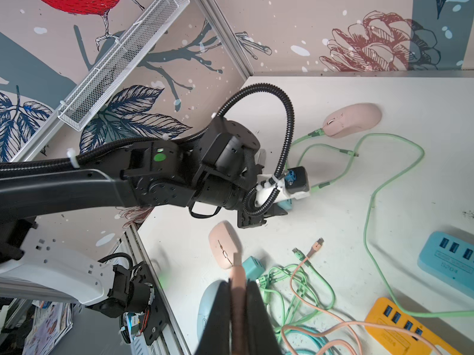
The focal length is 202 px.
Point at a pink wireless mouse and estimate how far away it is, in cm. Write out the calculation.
Pixel: (351, 120)
Opposite edges: (347, 106), (355, 132)
Span in the image = √((355 − 347)² + (132 − 106)²) = 27 px
Physical span ≈ 5.5 cm
Distance = focal length × physical span ÷ span in the image = 202 × 5.5 ÷ 27 = 41.1 cm
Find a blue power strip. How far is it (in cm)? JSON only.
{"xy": [457, 258], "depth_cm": 25.0}
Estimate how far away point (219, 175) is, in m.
0.29
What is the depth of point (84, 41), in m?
0.54
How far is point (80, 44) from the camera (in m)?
0.54
